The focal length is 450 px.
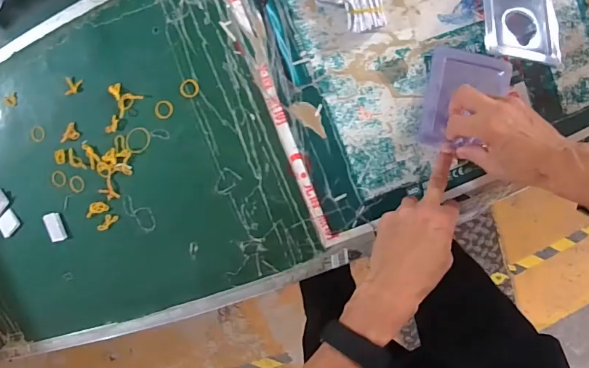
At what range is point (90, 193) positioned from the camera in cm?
52.3

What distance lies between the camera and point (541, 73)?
481 mm

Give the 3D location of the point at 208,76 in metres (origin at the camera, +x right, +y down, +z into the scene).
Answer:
(-0.099, -0.119, 0.489)

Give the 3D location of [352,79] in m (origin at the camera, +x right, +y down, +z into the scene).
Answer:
(0.065, -0.116, 0.487)

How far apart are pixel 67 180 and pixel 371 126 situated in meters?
0.384

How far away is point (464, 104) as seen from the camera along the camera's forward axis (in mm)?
434

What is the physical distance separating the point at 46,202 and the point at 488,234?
1246mm

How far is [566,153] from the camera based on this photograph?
365mm

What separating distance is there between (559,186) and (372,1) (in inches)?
10.59

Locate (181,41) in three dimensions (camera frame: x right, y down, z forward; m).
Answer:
(-0.130, -0.159, 0.479)

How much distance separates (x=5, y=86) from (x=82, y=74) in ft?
0.414

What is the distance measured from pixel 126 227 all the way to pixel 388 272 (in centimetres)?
32.4

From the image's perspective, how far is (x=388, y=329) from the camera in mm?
385

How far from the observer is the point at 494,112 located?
15.68 inches

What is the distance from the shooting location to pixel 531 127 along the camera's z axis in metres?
0.386

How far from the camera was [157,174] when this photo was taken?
0.517m

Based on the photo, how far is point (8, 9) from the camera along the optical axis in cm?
47.6
